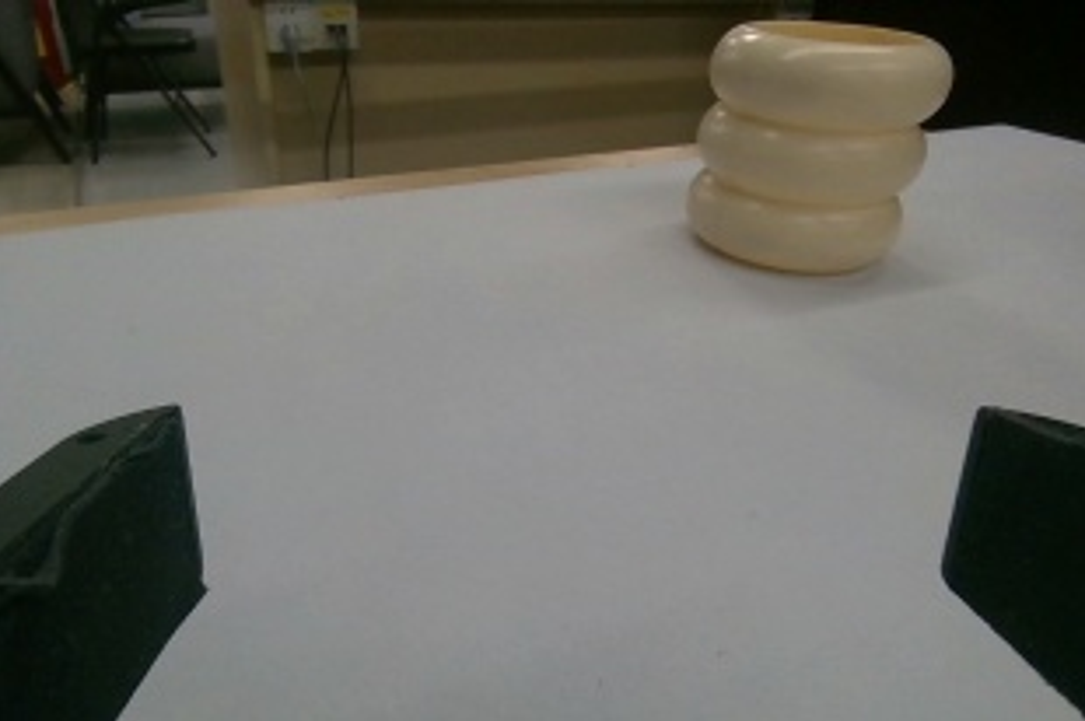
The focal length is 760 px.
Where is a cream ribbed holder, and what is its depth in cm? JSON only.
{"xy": [813, 145], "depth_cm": 32.7}
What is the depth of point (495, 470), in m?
0.227
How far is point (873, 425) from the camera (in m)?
0.256
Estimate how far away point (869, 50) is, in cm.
31.0
